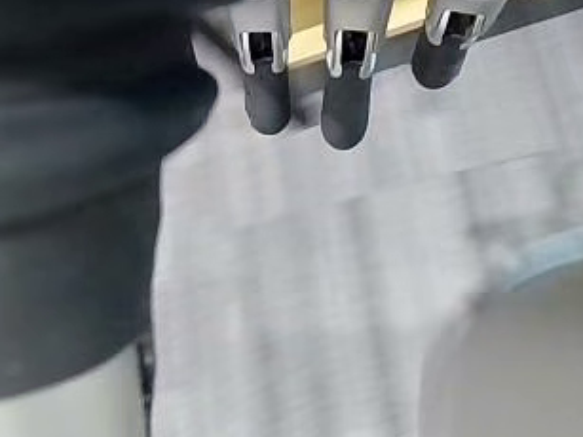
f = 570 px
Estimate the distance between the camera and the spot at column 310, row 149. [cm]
About 62.8 cm
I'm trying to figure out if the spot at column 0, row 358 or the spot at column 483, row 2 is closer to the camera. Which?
The spot at column 0, row 358
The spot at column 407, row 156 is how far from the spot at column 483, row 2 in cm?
About 46.8 cm
